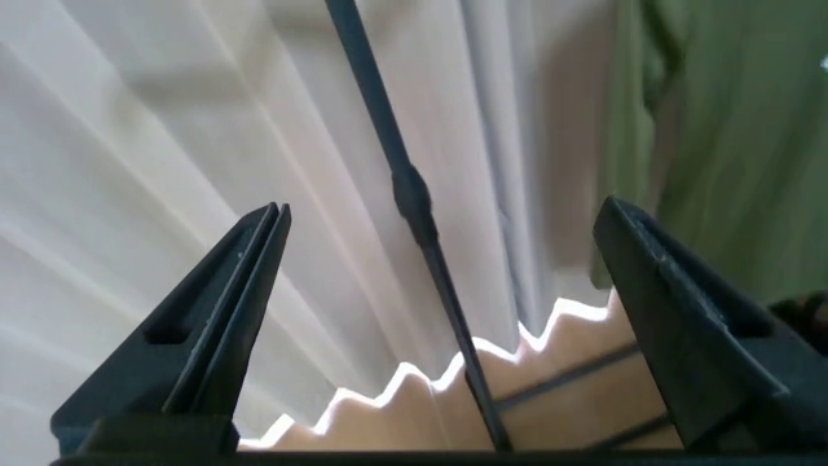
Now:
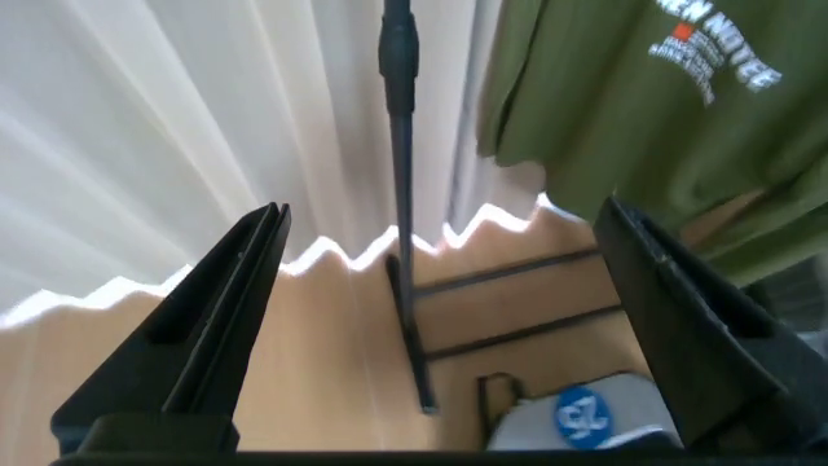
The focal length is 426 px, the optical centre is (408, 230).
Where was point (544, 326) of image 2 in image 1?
[654, 421]
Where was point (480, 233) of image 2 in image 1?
[559, 329]
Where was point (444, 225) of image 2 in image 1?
[520, 329]
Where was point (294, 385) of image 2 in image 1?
out of view
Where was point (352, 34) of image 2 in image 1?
[386, 181]
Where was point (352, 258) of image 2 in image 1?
[434, 377]
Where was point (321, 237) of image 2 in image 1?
[401, 364]
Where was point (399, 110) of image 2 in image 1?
[425, 241]
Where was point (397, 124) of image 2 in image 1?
[428, 252]
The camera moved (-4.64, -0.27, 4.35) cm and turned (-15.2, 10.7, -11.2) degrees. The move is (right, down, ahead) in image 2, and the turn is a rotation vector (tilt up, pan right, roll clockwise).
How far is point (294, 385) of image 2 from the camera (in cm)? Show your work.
Match in image 1: out of view, so can't triangulate
Depth ≈ 97.5 cm
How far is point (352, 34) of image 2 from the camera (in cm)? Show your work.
Match in image 1: (386, 181)
Lens distortion: small
With the camera's turn undone = (386, 181) rotated by (15.2, -10.7, 11.2) degrees = (323, 45)
Disparity in x = 323 - 352 = -29 px
Pixels from centre = 323 - 408 = -85 px
Depth = (focal length · move right - pixels from centre · move ahead) / disparity = (426 · (-4.64) - (-85) · 4.35) / (-29) = (-1976.64 - (-369.75)) / (-29) = -1606.89 / (-29) = 55.4 cm
